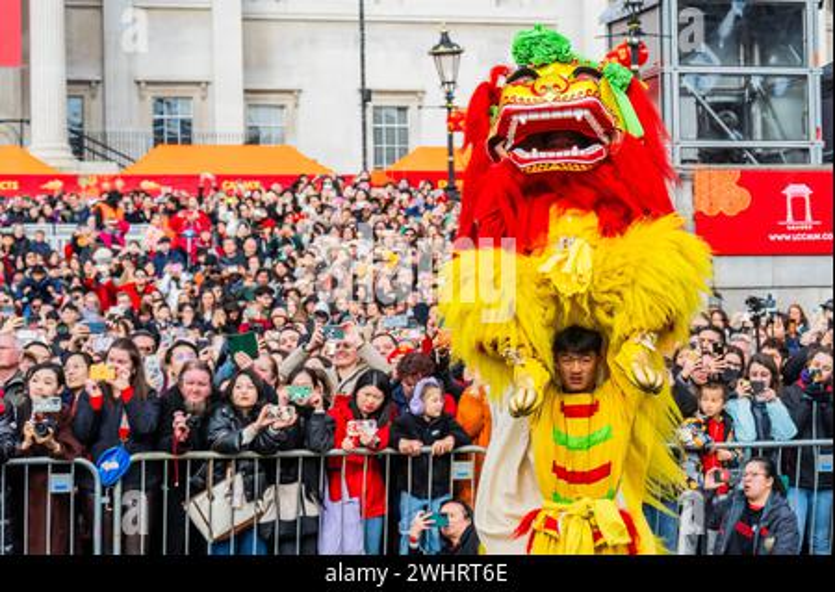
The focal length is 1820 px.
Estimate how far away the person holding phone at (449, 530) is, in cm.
932.0
